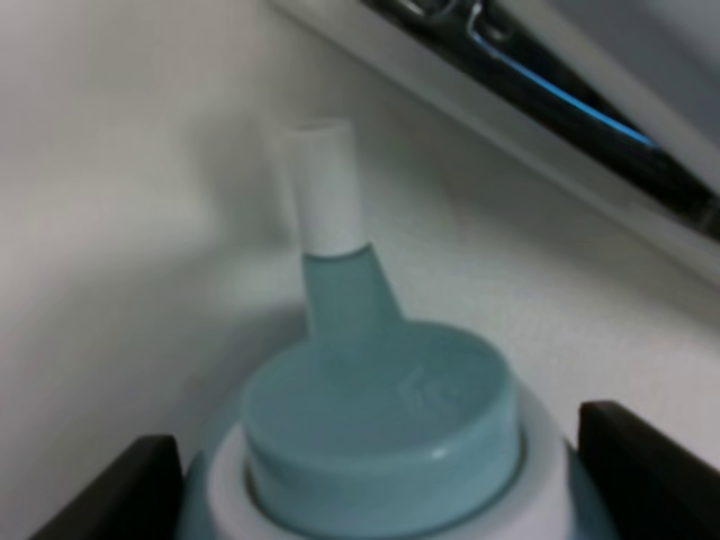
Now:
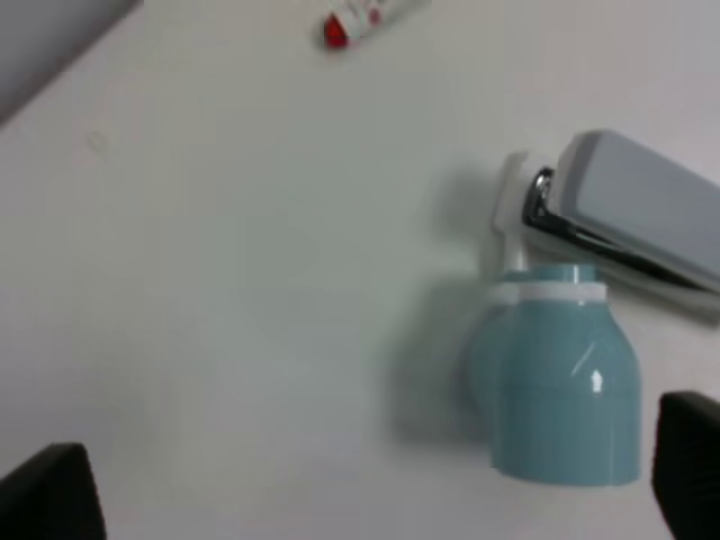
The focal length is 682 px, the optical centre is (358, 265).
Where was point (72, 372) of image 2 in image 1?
out of view
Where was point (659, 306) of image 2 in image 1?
[705, 255]
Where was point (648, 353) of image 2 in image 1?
[665, 360]
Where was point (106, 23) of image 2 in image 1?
out of view
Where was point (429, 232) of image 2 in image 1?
[95, 84]
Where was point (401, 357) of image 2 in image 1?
[54, 432]
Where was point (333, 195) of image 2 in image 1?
out of view
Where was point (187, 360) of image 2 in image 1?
out of view
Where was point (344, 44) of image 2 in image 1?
out of view
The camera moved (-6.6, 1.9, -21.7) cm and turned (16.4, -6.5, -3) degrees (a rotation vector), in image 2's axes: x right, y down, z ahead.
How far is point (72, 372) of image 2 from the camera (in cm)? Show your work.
Same point in image 1: out of view, so can't triangulate
Depth by eye ≈ 32.7 cm
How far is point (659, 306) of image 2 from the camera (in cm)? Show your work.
Same point in image 1: (705, 255)
Lens distortion: small
With the camera's turn undone = (705, 255) rotated by (-16.4, 6.5, 3) degrees = (822, 484)
Parallax in y = 484 − 306 = 178 px
Pixels from centre = 484 − 265 = 219 px
Depth = (focal length × move down − pixels from centre × move ahead) ÷ parallax = (682 × 1.9 − 219 × (-21.7)) ÷ 178 = (1295.8 − (-4752.3)) ÷ 178 = 6048.1 ÷ 178 = 34.0 cm
